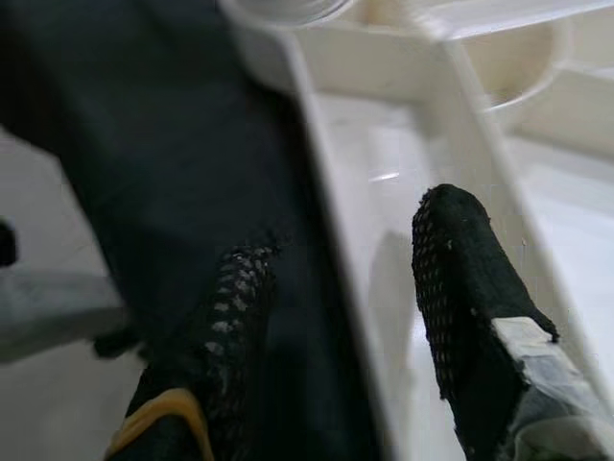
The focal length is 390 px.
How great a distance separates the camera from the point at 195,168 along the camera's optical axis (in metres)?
0.178

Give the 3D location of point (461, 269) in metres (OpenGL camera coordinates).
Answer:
(0.026, -0.008, -0.065)

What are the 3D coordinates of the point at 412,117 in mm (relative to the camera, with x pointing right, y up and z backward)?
(47, 49, -180)

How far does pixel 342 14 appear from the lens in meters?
0.164

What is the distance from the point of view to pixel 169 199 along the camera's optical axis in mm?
173

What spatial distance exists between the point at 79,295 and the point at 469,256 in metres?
0.495

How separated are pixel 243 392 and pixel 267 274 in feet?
0.094

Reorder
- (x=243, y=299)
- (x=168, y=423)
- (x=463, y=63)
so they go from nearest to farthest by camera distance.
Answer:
1. (x=168, y=423)
2. (x=243, y=299)
3. (x=463, y=63)

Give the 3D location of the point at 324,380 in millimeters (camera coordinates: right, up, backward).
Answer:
(5, -52, -127)

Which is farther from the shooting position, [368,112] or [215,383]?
[368,112]

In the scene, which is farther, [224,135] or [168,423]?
[224,135]

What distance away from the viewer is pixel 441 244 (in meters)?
0.074

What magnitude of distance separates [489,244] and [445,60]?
0.380 ft

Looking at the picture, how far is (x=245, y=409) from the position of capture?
0.068 metres

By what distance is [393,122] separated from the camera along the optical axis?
17.9 cm

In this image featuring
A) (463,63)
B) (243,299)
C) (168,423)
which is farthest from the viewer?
(463,63)

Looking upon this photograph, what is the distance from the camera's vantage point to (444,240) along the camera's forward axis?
72 millimetres

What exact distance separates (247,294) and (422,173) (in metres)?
0.116

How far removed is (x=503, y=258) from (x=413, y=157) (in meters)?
0.110

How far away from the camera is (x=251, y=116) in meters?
0.187

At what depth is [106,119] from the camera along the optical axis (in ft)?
0.636

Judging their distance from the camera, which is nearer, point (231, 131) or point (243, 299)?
point (243, 299)

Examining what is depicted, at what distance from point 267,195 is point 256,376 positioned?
10.5 centimetres
